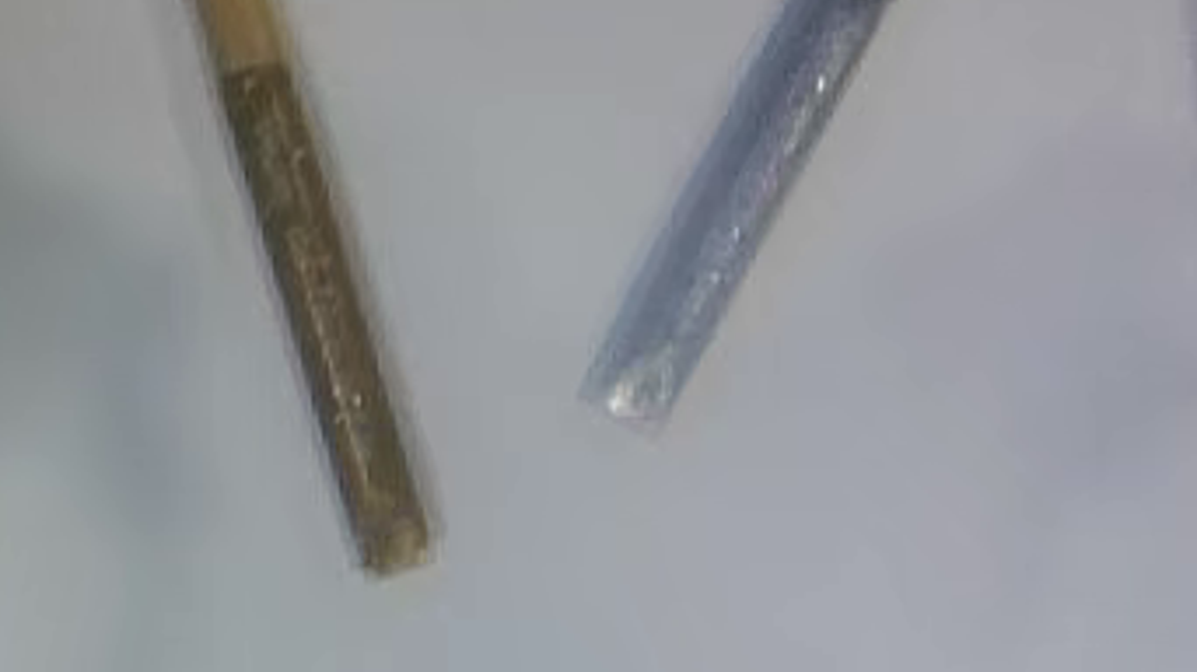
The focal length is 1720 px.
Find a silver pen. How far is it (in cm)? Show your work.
Pixel: (831, 19)
Opposite edges: (736, 98), (817, 141)
Size in the image = sqrt((817 - 736)**2 + (141 - 98)**2) = 92 px
Physical size ~ 1.8 cm
Depth = focal length * physical size / size in the image = 1720 * 1.8 / 92 = 33.7 cm
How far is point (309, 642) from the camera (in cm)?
33.8
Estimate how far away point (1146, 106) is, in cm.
35.3
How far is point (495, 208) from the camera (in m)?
0.338
